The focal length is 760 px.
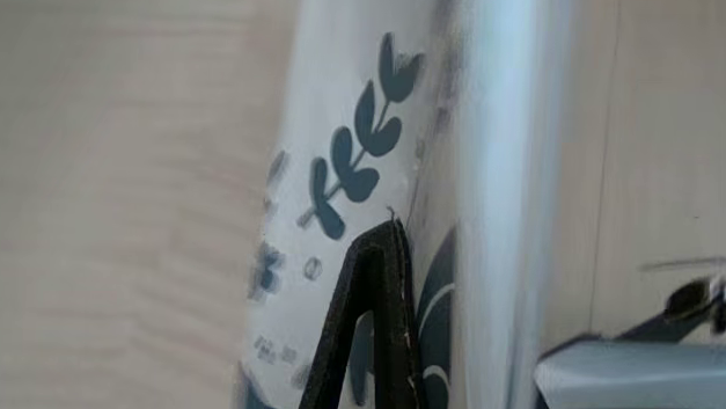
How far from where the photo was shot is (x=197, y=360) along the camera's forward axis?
252 mm

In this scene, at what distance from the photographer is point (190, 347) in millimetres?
255

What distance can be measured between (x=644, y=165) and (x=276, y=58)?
101.6cm

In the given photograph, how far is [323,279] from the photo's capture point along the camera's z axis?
5.55 inches

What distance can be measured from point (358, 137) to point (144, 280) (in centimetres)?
15.0

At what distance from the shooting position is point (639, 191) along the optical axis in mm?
1190

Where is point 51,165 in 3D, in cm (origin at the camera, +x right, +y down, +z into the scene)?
(-12.3, -1.5, 29.5)

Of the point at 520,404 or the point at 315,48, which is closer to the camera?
the point at 520,404

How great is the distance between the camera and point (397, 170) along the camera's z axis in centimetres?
13.4

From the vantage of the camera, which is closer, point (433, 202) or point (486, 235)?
point (486, 235)

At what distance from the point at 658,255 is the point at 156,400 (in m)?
1.027

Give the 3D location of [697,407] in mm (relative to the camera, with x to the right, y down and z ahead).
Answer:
(340, 207, 758)

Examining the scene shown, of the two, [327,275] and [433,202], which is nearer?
[433,202]

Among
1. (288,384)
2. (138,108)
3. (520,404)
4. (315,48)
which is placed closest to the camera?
(520,404)

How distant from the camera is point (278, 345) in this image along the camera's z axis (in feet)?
0.464

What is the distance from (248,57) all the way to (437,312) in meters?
0.250

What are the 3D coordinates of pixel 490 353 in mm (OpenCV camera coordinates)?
(13, 15, 75)

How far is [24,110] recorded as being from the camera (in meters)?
0.309

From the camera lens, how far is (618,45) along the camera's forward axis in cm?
133.5

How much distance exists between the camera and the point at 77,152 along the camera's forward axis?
11.72 inches

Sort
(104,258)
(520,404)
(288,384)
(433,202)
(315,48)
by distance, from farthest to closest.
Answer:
(104,258), (315,48), (288,384), (433,202), (520,404)

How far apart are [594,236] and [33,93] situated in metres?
0.973

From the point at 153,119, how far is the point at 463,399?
25.4 cm
